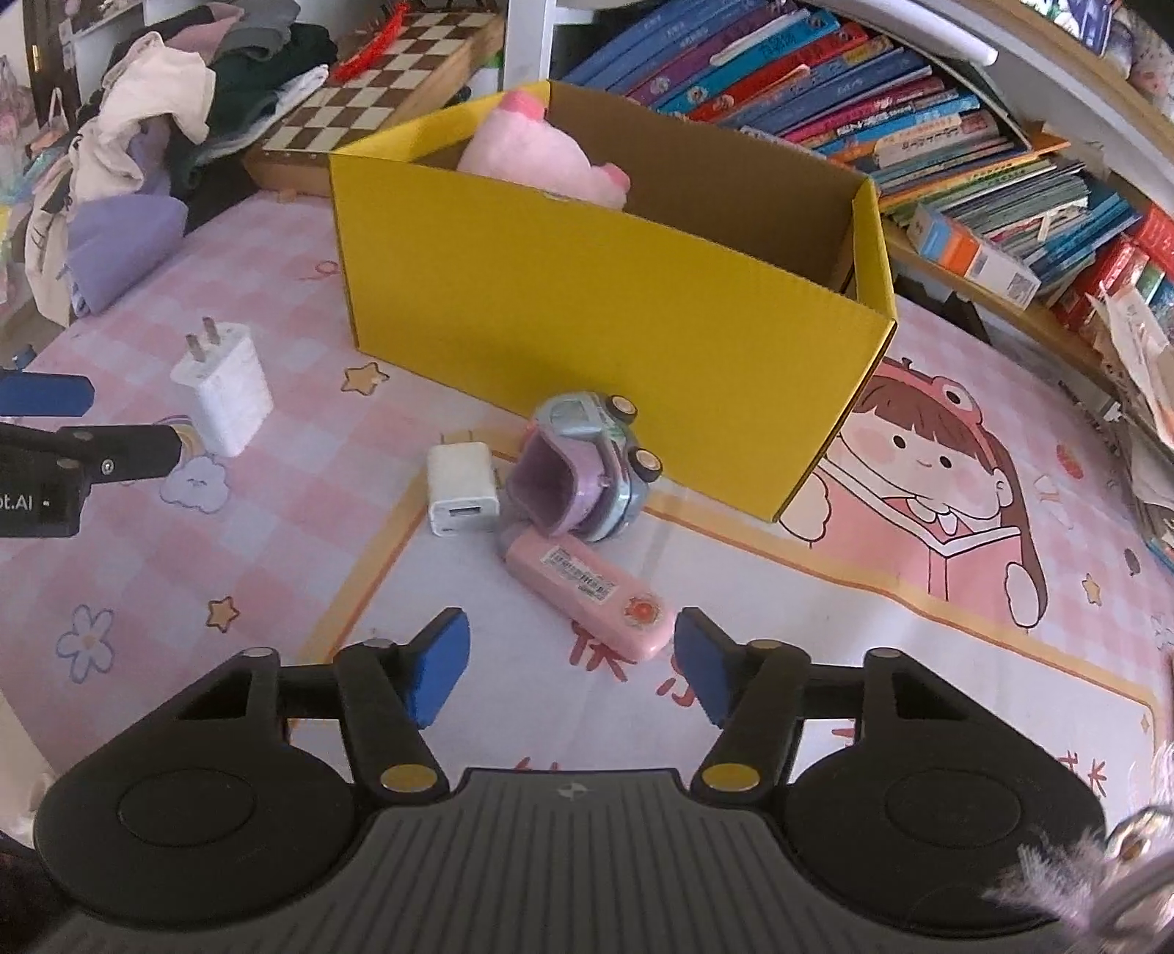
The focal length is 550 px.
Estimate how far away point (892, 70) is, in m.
0.34
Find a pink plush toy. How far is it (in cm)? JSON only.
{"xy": [515, 144], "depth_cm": 21.3}
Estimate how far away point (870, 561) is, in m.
0.24
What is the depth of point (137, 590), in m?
0.19
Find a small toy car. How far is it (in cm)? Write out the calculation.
Location: (580, 478)
Opposite edges: (525, 442), (647, 490)
Apparent size = sqrt((647 - 525)**2 + (490 - 442)**2) = 131 px
True size ~ 4.9 cm
Depth = focal length * true size / apparent size = 550 * 4.9 / 131 = 20.6 cm
